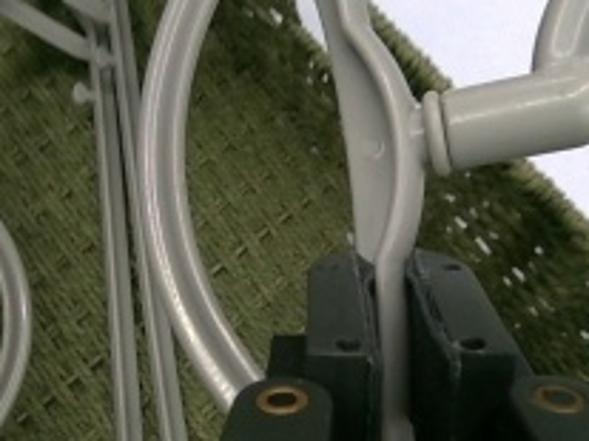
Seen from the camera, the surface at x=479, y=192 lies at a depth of 194 mm.
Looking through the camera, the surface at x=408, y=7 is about 332 mm away.
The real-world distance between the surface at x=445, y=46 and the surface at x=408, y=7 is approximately 30 mm.
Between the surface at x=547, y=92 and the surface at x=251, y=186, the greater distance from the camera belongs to the surface at x=251, y=186.
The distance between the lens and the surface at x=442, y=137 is 92 mm.
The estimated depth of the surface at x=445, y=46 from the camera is 324 mm.
